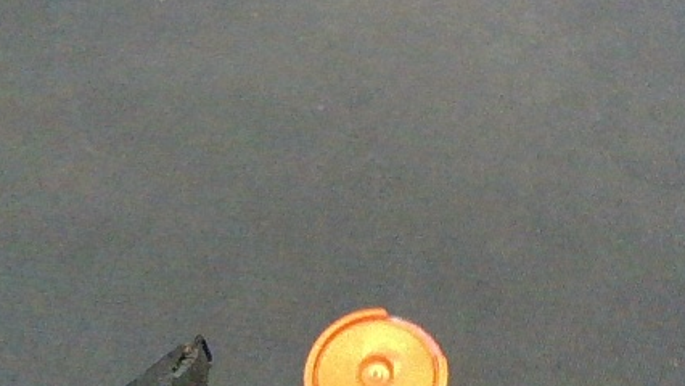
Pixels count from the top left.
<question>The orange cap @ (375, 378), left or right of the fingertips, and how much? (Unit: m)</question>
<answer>Roughly 0.016 meters to the left.</answer>
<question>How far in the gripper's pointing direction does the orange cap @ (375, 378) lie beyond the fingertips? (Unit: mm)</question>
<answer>The orange cap @ (375, 378) is 75 millimeters ahead.</answer>
